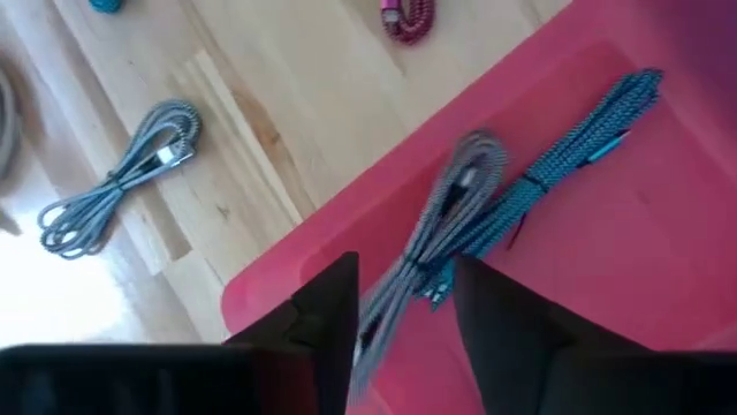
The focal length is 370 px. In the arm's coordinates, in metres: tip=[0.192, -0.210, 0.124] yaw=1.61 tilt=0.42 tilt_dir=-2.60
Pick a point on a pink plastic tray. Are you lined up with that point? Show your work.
Pink plastic tray: at (623, 251)
Going straight down, the gripper lands at: (428, 247)
Error right in the picture ≈ 0.107 m
Error up in the picture ≈ -0.003 m
Picture right, in the arm's axes = (cos(yaw), sin(yaw)) = (cos(1.61), sin(1.61)) = (-0.039, 0.999)
Picture up, in the arm's axes = (-sin(yaw), cos(yaw)) = (-0.999, -0.039)
Move = error right × picture right + error up × picture up = 0.107 × (-0.039, 0.999) + (-0.003) × (-0.999, -0.039) = (-0.001, 0.107) m
New position = tip + move = (0.192, -0.210) + (-0.001, 0.107) = (0.191, -0.103) m
Length of the move = √((-0.001)² + 0.107²) = 0.107 m
Lined up (within 0.02 m)? 0.107 ≥ 0.02, so no
